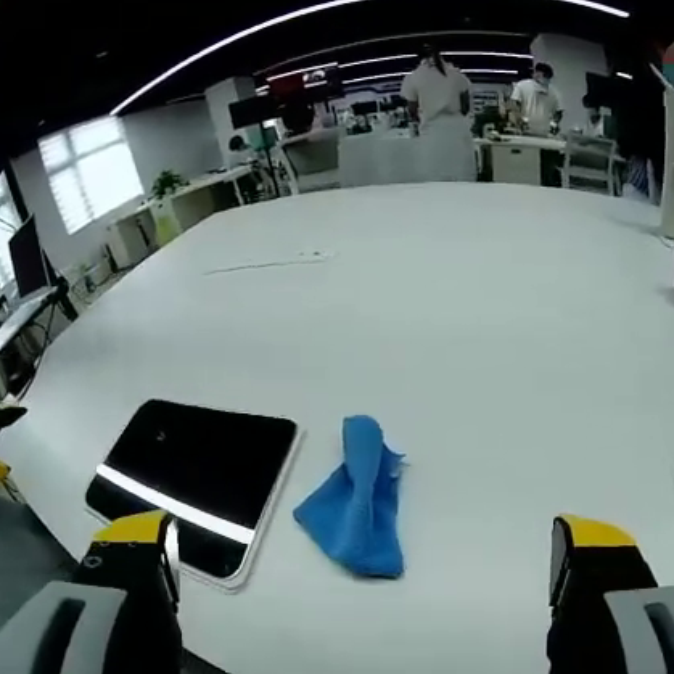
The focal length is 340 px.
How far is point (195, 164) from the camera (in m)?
4.420
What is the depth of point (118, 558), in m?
0.065
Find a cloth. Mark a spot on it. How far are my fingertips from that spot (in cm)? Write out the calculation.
Where the fingertips would meet: pixel (374, 506), depth ≈ 12.8 cm
Cloth: pixel (356, 501), depth ≈ 22.0 cm
Ahead = object depth - fingertip depth = 22.0 - 12.8 = 9.2 cm
Right of the fingertips ≈ -0.4 cm
Down from the fingertips ≈ 3.5 cm
Straight-line distance = √(ahead² + right² + down²) = √(9.2² + (-0.4)² + 3.5²) = 9.9 cm
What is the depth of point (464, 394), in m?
0.297
